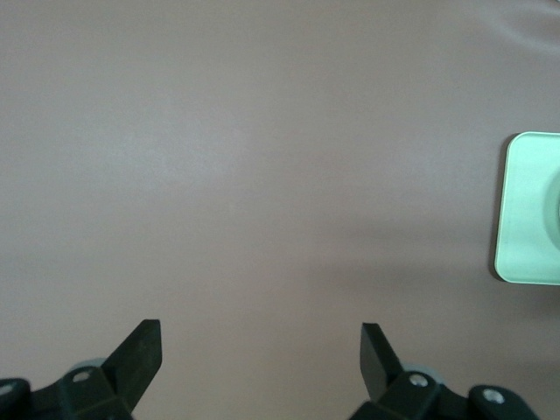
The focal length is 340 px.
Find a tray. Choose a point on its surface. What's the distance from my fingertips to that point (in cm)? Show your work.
Where the fingertips would meet: pixel (261, 342), depth ≈ 16.4 cm
Tray: pixel (528, 210), depth ≈ 59.7 cm
Forward = object depth - fingertip depth = 59.7 - 16.4 = 43.3 cm
Right of the fingertips ≈ 44.8 cm
Down from the fingertips ≈ -6.8 cm
Straight-line distance = √(forward² + right² + down²) = √(43.3² + 44.8² + (-6.8)²) = 62.7 cm
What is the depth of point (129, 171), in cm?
58.6
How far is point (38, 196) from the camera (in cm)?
58.7
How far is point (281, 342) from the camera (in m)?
0.613
